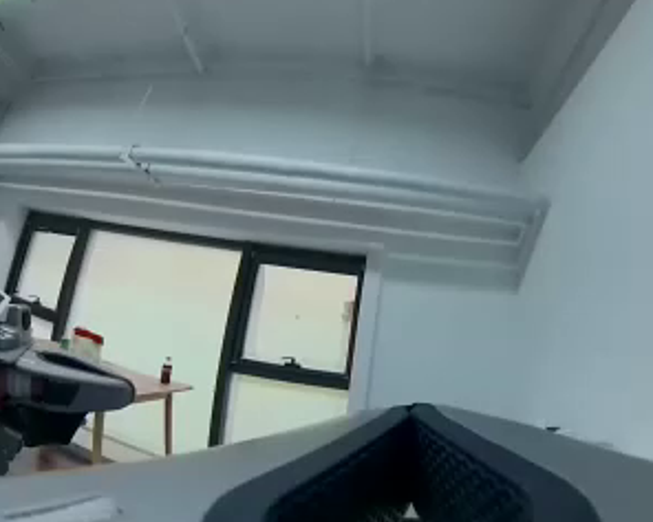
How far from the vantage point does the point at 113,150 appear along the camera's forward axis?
205.1 cm

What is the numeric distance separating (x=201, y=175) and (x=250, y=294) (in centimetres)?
94.1

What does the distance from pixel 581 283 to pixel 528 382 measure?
30.06 inches

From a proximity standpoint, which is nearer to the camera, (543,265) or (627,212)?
(627,212)

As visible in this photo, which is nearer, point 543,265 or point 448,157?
point 543,265

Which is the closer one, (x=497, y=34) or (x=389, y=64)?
(x=497, y=34)

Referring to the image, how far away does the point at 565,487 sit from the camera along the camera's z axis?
0.174ft

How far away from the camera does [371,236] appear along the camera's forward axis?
227.7 centimetres

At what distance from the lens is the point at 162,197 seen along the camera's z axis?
8.574 feet

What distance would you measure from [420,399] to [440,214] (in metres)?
1.21

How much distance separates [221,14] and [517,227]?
282.1 centimetres

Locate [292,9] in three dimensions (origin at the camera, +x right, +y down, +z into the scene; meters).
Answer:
(-0.350, -1.857, 2.158)

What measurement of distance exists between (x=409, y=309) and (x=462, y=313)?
0.36 m

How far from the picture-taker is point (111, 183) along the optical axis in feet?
8.68

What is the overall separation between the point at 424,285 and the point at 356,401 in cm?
87.2

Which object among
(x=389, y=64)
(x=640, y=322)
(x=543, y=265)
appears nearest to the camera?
(x=640, y=322)

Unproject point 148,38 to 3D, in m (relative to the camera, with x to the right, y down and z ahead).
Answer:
(-1.690, -1.909, 2.575)

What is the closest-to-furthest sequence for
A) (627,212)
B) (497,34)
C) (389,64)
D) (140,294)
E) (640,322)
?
(640,322) < (627,212) < (497,34) < (389,64) < (140,294)

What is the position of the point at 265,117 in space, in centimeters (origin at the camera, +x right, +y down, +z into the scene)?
(-50.6, -110.3, 251.6)

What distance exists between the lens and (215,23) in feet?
7.82

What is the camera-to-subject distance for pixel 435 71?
2397 millimetres

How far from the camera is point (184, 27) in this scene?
227.2cm

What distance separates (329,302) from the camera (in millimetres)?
2486
